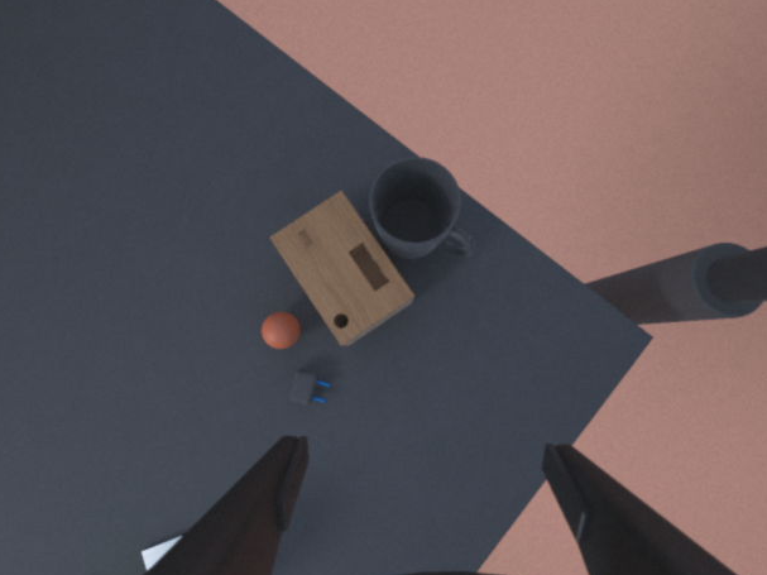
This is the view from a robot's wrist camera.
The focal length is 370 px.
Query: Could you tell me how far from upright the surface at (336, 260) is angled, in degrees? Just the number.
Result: 90
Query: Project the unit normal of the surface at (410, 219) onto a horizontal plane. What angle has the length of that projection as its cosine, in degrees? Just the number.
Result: 90
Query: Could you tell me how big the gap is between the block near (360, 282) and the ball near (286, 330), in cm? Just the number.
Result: 3.3
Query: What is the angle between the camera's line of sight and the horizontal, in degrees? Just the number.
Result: 82
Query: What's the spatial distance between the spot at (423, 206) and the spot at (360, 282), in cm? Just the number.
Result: 14.5
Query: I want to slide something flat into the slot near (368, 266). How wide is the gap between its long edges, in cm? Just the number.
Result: 1.8
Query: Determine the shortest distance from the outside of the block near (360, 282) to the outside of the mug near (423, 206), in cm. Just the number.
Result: 0.7
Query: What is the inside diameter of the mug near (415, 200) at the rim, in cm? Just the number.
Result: 8.6
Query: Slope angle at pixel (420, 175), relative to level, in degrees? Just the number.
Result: 86
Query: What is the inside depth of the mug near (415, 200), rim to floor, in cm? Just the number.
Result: 9.0
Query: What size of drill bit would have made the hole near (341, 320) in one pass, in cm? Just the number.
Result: 1.5
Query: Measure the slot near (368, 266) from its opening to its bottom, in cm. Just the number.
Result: 2.1
